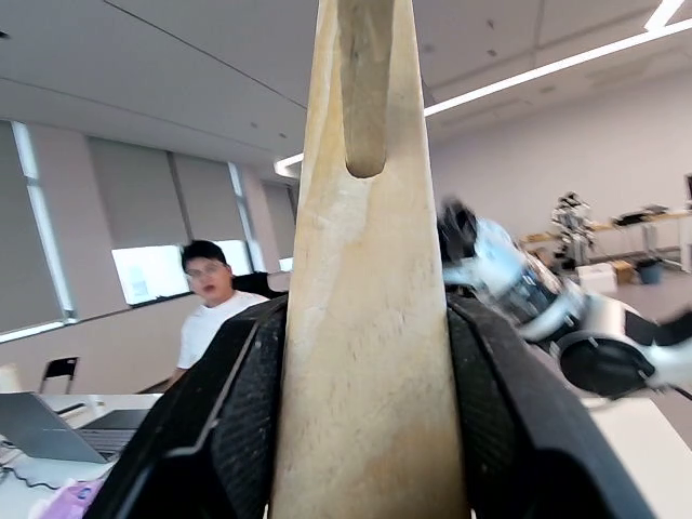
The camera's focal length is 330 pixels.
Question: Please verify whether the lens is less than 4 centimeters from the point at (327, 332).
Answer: No

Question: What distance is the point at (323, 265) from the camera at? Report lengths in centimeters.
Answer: That's 8.3 centimeters.

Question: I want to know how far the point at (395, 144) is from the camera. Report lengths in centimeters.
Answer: That's 9.3 centimeters.

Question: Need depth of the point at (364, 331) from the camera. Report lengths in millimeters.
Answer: About 76 millimeters.

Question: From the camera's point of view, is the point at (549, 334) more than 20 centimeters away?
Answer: Yes

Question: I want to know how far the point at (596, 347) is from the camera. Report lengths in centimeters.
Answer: Depth: 25.9 centimeters.

